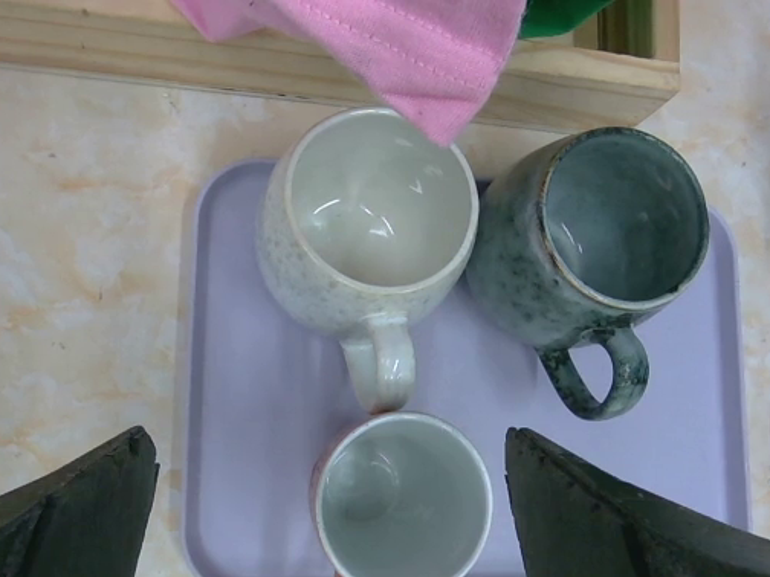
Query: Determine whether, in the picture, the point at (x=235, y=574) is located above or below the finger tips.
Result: In the picture, the point at (x=235, y=574) is below the finger tips.
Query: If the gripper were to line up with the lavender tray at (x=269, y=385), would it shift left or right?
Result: Confirmed: left.
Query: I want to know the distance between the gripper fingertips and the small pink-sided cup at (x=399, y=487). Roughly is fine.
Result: approx 16 centimeters
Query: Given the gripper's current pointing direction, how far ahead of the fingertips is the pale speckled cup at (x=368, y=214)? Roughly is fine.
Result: 18 centimeters ahead.
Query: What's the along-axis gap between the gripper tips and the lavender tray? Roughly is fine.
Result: Roughly 11 centimeters ahead of the tips.
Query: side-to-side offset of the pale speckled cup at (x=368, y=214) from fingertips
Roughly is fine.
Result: About 2 centimeters to the right.
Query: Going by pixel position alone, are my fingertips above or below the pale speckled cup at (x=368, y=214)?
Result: The fingertips appear below the pale speckled cup at (x=368, y=214) in the image.
